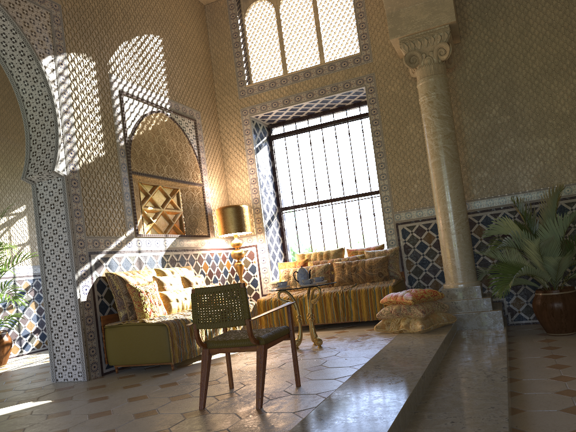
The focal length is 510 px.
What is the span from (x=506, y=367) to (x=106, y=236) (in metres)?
6.25

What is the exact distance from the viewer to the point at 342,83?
448 inches

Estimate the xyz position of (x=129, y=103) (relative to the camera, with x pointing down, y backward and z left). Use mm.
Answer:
(-2059, -9514, 2923)

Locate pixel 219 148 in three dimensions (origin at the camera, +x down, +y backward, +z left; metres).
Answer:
(-1.63, -12.39, 1.65)

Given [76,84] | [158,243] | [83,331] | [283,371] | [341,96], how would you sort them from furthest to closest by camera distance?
[341,96] → [158,243] → [76,84] → [83,331] → [283,371]

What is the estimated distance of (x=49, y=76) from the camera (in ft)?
25.8

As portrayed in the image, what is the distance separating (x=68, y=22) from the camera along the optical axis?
27.6 feet

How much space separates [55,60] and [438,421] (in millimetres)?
7430

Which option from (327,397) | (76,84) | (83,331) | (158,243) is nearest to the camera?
(327,397)

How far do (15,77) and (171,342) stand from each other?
4.71m

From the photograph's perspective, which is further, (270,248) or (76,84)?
(270,248)

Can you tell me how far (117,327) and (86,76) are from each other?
4.17 metres

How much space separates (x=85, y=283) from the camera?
7784 mm

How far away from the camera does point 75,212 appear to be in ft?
25.8

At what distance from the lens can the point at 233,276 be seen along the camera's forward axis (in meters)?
12.0

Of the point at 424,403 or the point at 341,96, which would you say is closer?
the point at 424,403

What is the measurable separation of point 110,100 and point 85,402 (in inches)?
208

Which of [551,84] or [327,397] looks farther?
[551,84]

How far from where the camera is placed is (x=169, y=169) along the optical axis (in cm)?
1031

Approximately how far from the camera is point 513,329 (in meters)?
9.37

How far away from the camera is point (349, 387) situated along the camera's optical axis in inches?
202

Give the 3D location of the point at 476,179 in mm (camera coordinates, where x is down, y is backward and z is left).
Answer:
(-718, -10188, -3758)

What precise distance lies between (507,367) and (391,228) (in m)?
5.20
